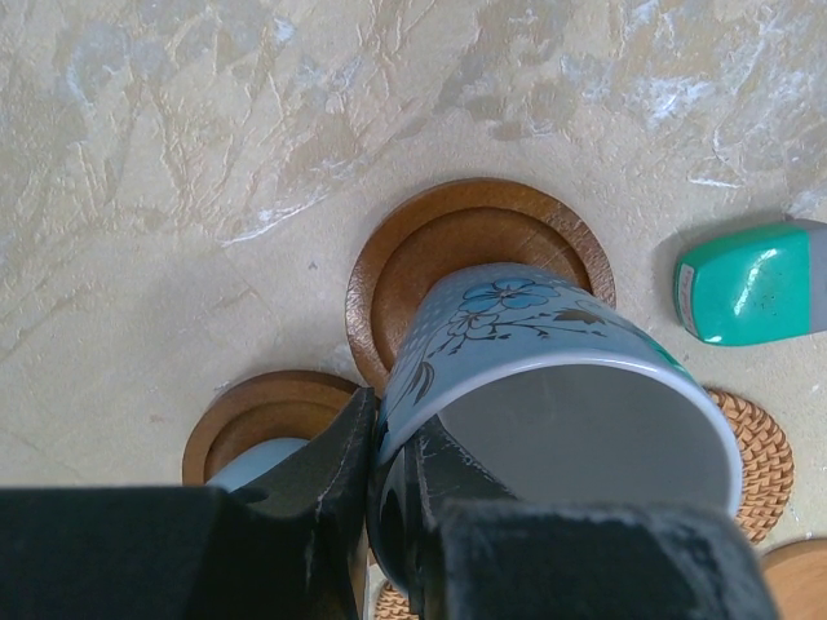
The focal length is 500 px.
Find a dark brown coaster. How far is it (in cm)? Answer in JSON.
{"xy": [460, 225], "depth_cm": 19.4}
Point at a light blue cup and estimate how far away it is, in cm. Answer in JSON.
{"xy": [561, 397], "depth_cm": 17.9}
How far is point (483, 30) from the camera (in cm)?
18.1
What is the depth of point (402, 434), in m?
0.100
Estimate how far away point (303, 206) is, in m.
0.201
